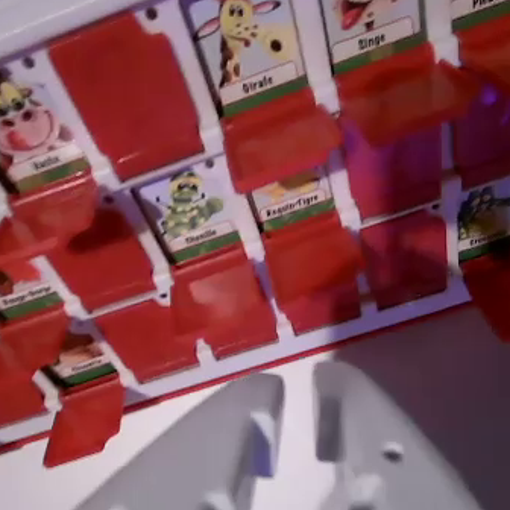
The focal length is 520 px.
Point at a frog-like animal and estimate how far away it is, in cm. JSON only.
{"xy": [192, 210], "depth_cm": 16.2}
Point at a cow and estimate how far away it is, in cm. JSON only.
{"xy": [15, 126], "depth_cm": 13.8}
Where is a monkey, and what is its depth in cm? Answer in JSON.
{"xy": [372, 6], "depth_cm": 12.8}
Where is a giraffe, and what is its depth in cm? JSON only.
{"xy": [248, 38], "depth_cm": 13.0}
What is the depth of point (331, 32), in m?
0.13
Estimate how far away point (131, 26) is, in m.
0.12
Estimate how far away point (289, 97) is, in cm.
13.9
